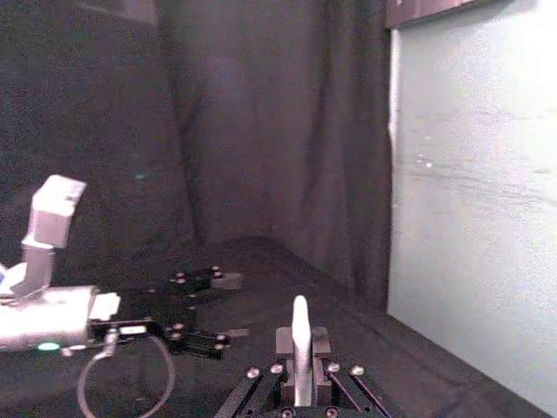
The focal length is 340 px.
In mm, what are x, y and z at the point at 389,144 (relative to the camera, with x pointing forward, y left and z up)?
(812, -265, 153)

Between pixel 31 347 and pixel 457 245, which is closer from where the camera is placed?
pixel 31 347

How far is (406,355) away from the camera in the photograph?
1.421 feet

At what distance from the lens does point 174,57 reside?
0.698 meters

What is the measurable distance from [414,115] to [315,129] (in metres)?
0.226

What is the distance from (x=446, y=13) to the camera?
2.110 ft

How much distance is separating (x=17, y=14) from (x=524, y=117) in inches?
35.14

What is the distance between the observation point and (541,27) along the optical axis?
54.0 centimetres

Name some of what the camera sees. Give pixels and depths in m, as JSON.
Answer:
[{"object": "spoon handle", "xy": [300, 334], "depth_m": 0.148}]

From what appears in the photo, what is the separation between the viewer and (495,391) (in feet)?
1.215

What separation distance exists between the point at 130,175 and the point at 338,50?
538 mm

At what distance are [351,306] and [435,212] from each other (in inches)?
14.14

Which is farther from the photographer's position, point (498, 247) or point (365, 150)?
point (365, 150)

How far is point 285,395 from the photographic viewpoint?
0.129 m

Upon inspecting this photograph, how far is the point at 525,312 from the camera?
638 millimetres

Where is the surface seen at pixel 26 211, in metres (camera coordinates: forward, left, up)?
(0.681, 0.505, -0.003)

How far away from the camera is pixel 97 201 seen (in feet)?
2.370

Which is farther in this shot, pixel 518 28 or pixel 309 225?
pixel 309 225
